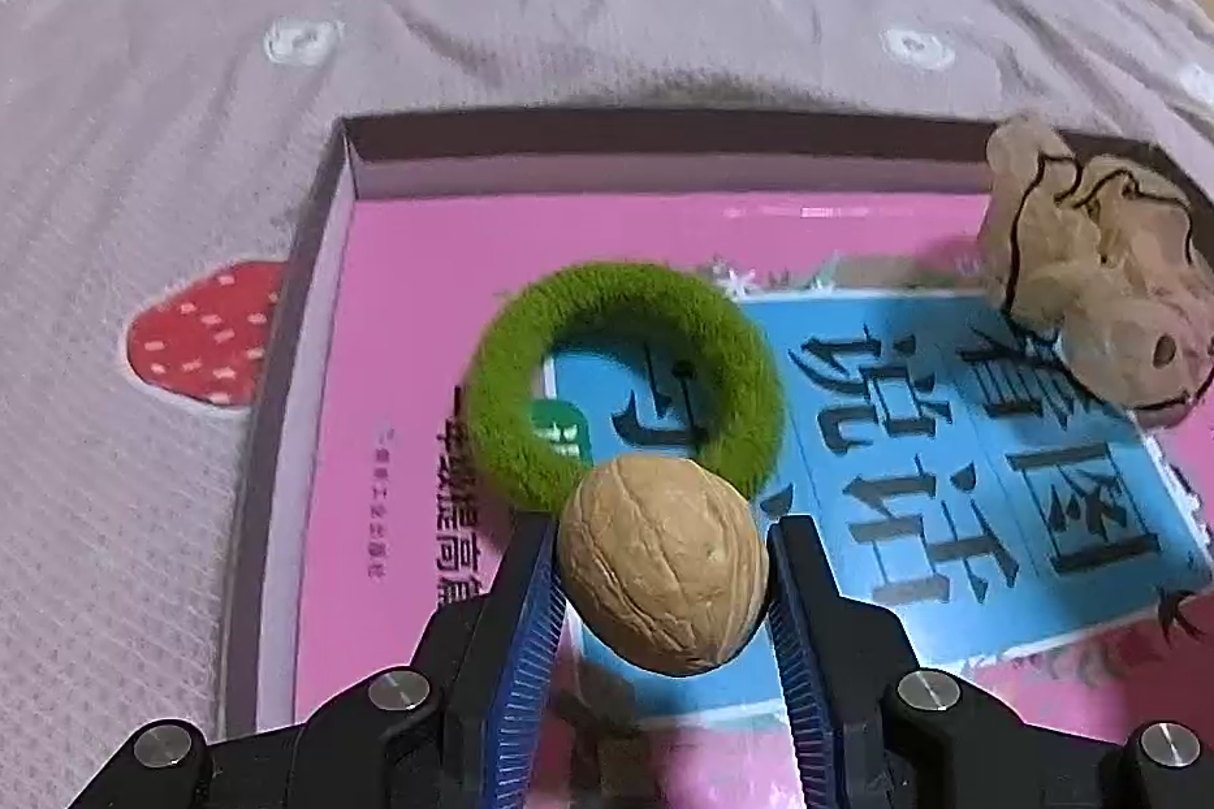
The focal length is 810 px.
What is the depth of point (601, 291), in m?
0.199
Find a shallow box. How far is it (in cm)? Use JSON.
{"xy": [297, 272], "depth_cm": 18.2}
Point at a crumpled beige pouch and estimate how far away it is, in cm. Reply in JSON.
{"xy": [1091, 272], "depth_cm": 19.7}
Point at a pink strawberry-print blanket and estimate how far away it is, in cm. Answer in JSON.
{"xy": [37, 168], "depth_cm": 22.6}
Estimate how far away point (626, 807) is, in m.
0.131
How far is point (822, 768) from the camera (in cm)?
7.5
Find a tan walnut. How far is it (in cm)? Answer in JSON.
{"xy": [664, 565], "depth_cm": 10.1}
